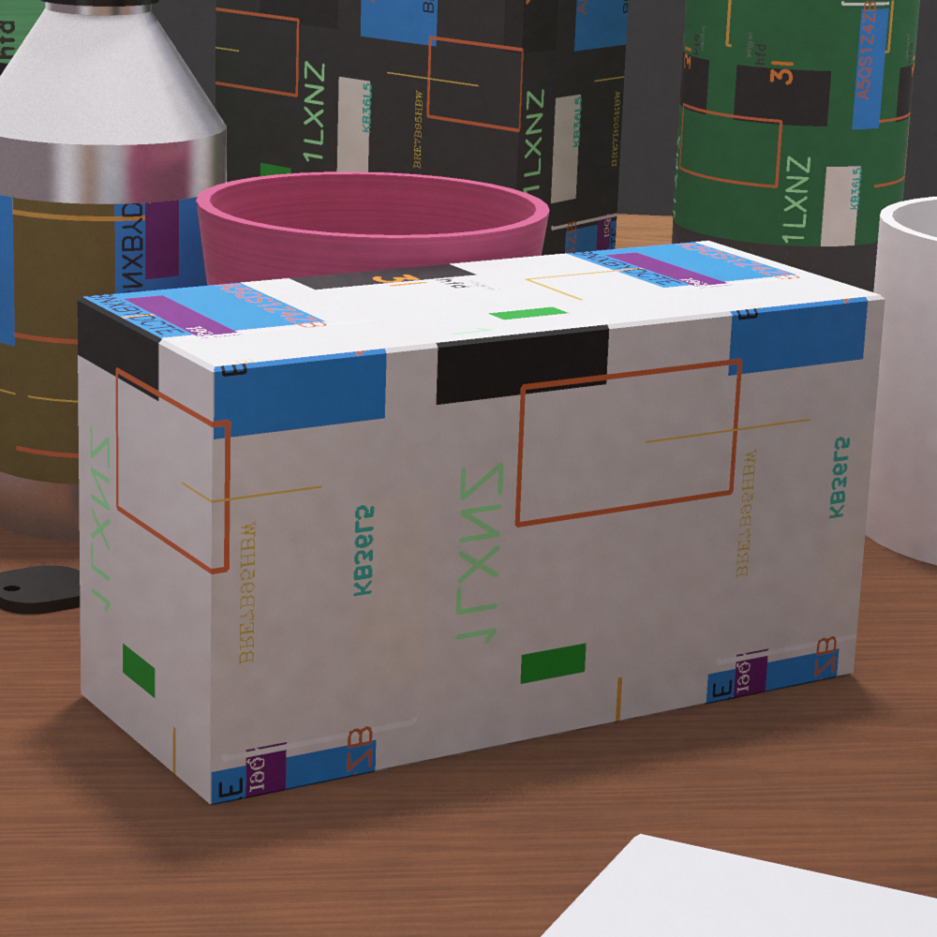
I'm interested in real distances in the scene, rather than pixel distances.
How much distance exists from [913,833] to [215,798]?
13.4 cm

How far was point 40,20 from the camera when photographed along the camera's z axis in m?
0.620

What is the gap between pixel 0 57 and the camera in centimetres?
84.6

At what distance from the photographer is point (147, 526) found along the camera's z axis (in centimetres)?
49.0

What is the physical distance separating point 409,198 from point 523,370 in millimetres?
142

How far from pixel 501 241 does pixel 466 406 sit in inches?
3.28

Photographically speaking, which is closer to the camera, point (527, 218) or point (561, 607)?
point (561, 607)

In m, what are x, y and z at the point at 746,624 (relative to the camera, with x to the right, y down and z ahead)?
(0.060, 0.033, 0.539)

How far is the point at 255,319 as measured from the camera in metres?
0.493

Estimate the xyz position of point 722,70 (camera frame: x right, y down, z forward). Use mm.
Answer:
(82, -127, 805)

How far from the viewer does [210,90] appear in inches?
50.13

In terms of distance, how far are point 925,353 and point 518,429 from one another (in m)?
0.171

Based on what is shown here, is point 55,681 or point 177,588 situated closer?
point 177,588

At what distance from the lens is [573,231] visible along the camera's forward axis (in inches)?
34.42

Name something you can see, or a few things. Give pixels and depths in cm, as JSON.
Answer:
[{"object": "box", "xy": [465, 504], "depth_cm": 49.3}]

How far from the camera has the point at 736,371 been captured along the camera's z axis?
51.9cm

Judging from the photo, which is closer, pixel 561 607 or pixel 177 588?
pixel 177 588

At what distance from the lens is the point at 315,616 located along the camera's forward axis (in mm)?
481
